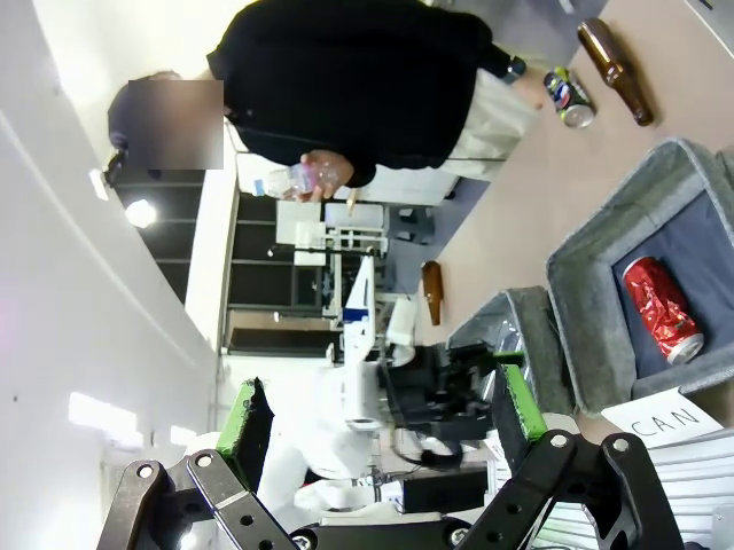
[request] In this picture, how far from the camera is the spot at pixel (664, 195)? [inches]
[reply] 14.9 in
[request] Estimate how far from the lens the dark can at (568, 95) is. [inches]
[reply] 21.8 in
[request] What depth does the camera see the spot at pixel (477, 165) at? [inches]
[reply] 39.4 in
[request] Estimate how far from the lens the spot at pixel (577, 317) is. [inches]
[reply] 20.3 in
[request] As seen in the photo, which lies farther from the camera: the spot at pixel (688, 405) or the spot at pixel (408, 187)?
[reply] the spot at pixel (408, 187)
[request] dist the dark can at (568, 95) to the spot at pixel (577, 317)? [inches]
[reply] 13.4 in
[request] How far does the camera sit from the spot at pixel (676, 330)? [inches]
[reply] 14.1 in
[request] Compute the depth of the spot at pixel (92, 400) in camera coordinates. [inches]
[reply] 83.2 in
